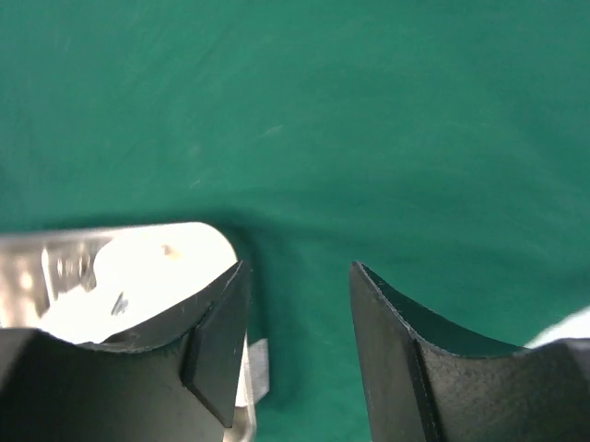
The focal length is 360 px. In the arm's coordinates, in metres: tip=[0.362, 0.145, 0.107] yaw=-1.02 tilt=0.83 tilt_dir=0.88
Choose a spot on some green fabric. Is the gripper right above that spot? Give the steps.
Green fabric: at (407, 137)
Where the gripper would land: (347, 240)
Gap right in the picture ≈ 0.036 m
Gap up in the picture ≈ 0.064 m
Picture right, in the arm's axes = (cos(yaw), sin(yaw)) = (cos(-1.02), sin(-1.02)) = (0.523, -0.852)
Picture up, in the arm's axes = (-sin(yaw), cos(yaw)) = (0.852, 0.523)
Move = gap right × picture right + gap up × picture up = 0.036 × (0.523, -0.852) + 0.064 × (0.852, 0.523) = (0.073, 0.003) m
Goal = tip + move = (0.362, 0.145) + (0.073, 0.003) = (0.435, 0.148) m
Distance to move = √(0.073² + 0.003²) = 0.073 m
Lined up (within 0.02 m)? 0.073 ≥ 0.02, so no
